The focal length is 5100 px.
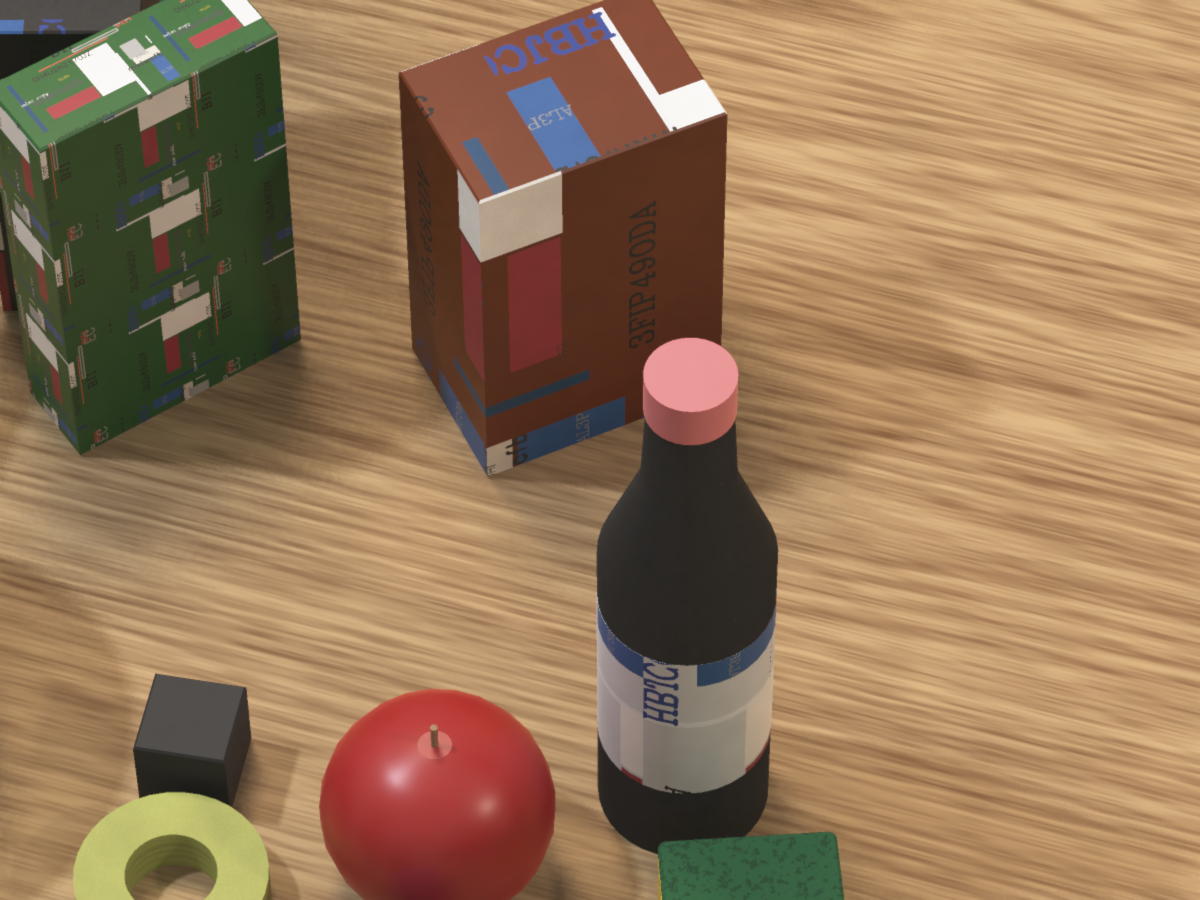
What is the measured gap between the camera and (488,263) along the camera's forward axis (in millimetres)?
1783

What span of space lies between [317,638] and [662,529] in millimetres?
225

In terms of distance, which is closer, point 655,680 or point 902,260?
point 655,680

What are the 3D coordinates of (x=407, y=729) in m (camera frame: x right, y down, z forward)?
(-0.065, 0.094, 1.720)

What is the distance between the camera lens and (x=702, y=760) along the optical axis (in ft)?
5.671

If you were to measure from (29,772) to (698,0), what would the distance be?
17.35 inches

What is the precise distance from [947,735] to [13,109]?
39.5cm

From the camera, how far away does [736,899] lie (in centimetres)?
171.9

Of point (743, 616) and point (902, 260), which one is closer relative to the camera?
point (743, 616)

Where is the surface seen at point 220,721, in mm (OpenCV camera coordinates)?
(-132, 94, 1771)

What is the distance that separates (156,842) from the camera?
1.760 metres

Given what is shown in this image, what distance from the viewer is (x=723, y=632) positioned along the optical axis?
1.674 metres

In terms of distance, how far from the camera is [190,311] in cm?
186.4

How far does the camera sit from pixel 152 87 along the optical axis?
176.7 cm

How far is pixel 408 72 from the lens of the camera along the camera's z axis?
179.2 centimetres

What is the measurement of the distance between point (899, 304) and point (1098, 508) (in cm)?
11.9

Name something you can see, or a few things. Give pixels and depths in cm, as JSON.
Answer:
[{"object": "bottle", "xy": [686, 617], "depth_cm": 166.5}]

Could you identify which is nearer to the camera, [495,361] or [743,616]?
[743,616]
